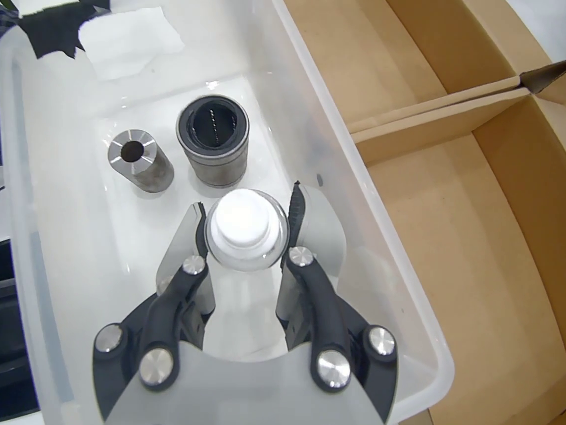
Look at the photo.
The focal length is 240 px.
breadth of the white paper slip (centimetres) = 4.6
